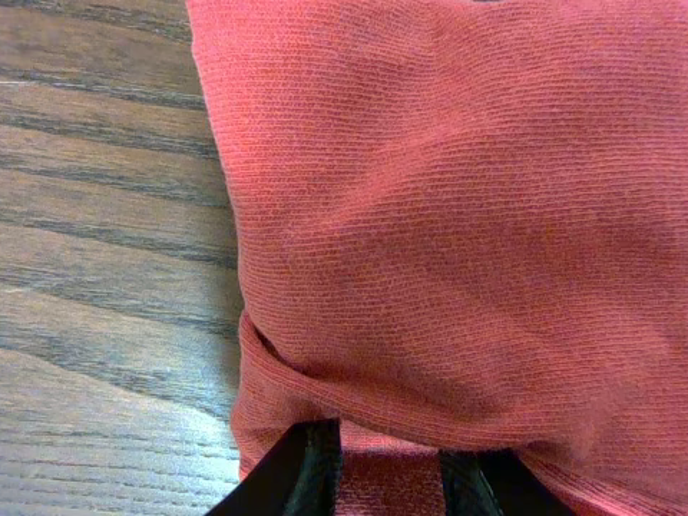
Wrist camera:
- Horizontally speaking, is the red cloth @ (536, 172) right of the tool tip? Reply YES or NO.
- YES
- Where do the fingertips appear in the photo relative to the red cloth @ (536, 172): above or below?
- below
